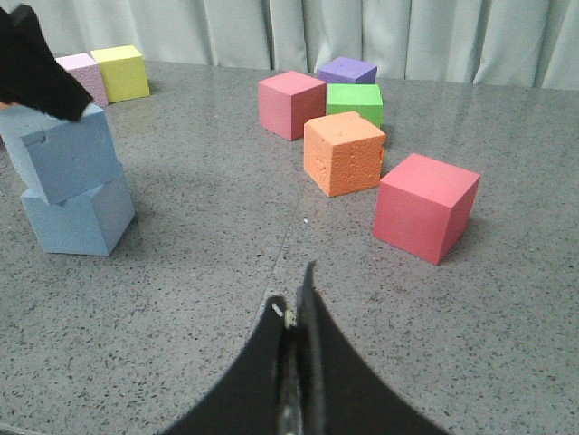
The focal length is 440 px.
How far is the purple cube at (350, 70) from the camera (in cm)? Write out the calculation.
True span ≈ 7.7 cm
Edge pixels: (319, 69), (376, 71)
Apparent span = √((376 - 319)² + (71 - 69)²) = 57 px
Distance from the camera = focal length · true span / apparent span = 440 · 7.7 / 57 = 59.4 cm
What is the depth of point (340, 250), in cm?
38.7
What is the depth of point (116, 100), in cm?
65.1
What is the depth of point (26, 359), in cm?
30.3
